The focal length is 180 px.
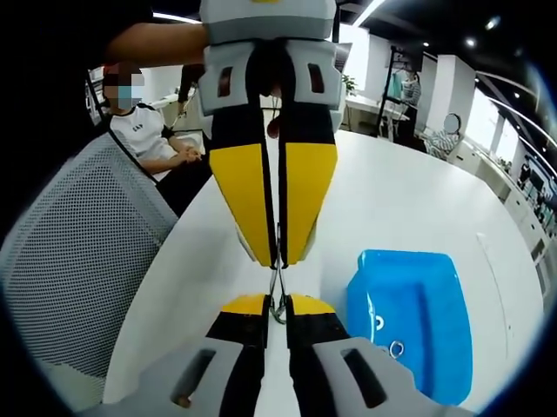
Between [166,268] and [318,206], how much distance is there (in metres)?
0.19

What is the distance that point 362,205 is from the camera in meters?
0.27

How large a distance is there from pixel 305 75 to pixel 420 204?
342mm

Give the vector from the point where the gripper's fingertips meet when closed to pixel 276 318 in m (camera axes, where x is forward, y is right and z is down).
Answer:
(0.019, -0.007, 0.032)

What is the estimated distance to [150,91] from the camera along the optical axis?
241.8 cm

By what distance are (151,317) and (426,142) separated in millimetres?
2479

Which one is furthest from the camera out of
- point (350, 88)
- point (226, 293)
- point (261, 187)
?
point (350, 88)

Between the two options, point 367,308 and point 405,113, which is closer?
point 367,308

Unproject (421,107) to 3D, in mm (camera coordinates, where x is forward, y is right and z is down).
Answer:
(2527, 2995, -2228)

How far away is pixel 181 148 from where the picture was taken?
0.77 metres

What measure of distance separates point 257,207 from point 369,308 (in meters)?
0.11

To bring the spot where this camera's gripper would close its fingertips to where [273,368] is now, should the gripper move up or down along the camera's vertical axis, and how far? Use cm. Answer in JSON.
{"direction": "down", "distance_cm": 6.7}

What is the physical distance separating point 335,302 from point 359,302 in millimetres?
38

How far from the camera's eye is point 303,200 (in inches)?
2.63

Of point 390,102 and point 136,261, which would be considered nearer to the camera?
point 136,261

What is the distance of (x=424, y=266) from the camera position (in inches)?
5.68

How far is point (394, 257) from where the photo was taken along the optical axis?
14.0 cm

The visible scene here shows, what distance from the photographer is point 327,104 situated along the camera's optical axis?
0.07 m

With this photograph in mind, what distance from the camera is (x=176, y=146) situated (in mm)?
767

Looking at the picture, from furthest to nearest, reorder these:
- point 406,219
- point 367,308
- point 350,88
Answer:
1. point 350,88
2. point 406,219
3. point 367,308

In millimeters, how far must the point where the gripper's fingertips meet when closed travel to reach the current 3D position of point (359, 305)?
62

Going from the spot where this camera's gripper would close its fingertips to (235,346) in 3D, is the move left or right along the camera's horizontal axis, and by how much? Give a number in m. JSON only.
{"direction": "left", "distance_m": 0.020}

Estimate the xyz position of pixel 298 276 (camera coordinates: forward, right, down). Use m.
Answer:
(0.181, 0.019, 0.066)

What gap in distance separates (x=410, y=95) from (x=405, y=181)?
5.331ft

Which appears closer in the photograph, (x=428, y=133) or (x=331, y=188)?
(x=331, y=188)

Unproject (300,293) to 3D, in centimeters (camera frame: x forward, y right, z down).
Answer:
(16.7, 2.0, 7.9)

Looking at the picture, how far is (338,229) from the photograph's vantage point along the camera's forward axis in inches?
9.13
